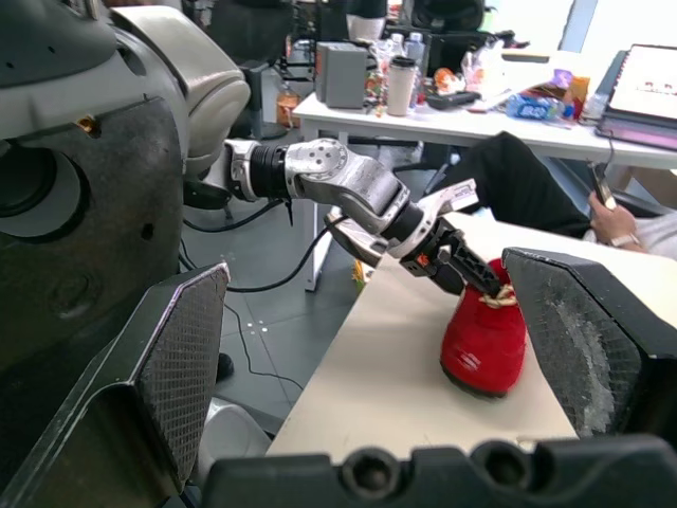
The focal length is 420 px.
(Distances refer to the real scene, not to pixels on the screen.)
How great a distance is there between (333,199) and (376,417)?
20.6 centimetres

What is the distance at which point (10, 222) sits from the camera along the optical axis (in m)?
0.204

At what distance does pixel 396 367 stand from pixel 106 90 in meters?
0.319

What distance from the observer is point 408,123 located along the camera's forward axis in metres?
1.300

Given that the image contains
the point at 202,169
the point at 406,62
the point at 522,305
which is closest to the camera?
the point at 522,305

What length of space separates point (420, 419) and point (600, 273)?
0.311 meters

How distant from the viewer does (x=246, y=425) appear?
1.596 feet

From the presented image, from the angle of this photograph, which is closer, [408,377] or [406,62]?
[408,377]

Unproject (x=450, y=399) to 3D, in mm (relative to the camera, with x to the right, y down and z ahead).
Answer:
(98, 129, 369)

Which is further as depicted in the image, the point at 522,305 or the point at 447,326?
the point at 447,326

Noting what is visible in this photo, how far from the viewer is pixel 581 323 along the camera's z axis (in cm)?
7.1

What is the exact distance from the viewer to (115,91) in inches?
8.84

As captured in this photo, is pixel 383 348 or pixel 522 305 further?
pixel 383 348

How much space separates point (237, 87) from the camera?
0.323 metres

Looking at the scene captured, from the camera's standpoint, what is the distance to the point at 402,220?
1.340ft

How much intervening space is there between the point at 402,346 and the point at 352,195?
0.158 meters

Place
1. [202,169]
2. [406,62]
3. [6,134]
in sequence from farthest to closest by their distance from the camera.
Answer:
[406,62] → [202,169] → [6,134]

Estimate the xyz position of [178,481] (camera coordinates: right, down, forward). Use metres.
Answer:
(-0.027, 0.038, 0.069)

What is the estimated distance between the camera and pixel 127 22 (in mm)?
258

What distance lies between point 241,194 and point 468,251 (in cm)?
23.9

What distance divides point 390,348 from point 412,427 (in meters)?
0.086

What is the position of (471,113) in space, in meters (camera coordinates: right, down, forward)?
(0.449, -0.487, 1.418)

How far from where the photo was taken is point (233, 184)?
42.3 centimetres
